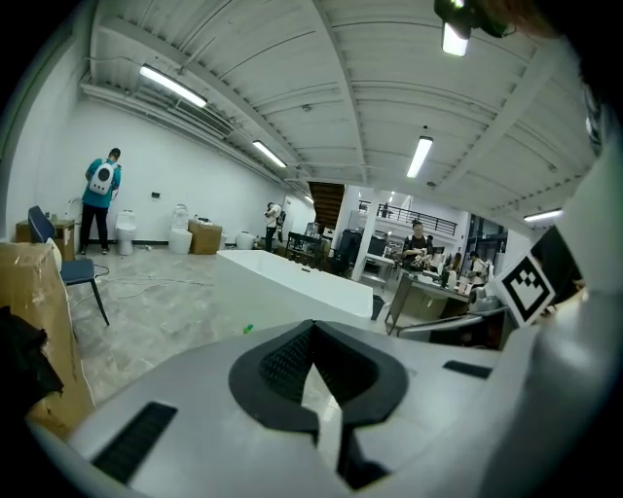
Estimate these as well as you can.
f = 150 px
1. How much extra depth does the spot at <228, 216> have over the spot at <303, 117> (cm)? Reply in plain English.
186 cm.
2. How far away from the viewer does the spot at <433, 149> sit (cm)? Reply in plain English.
Depth: 187 cm.
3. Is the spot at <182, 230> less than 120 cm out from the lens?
no
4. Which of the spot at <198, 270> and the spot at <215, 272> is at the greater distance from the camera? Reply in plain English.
Farther: the spot at <198, 270>
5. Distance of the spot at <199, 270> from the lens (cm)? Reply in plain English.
Close to 204 cm.
